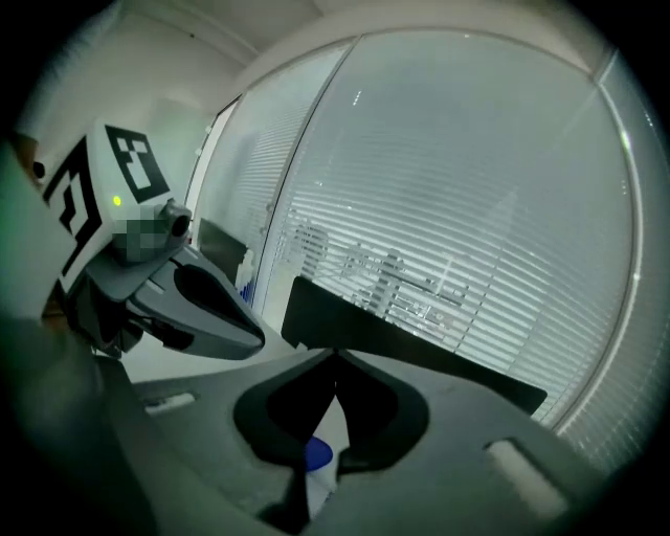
[request] What's the camera depth reading for the point at (456, 321)?
A) 55.3 centimetres
B) 29.2 centimetres
C) 198.6 centimetres
D) 104.8 centimetres
[reply] B
[request] Estimate, in the real 3D scene, the distance from the point at (425, 321) to the point at (216, 163).
A) 160.7 centimetres
B) 345.7 centimetres
C) 743.6 centimetres
[reply] A
[request] Answer this for the image: the point at (425, 321) closer to the camera than the point at (216, 163)?
A) No
B) Yes
[reply] B
[request] i need the depth for the point at (372, 131)
A) 36.9 centimetres
B) 18.8 centimetres
C) 72.5 centimetres
[reply] A
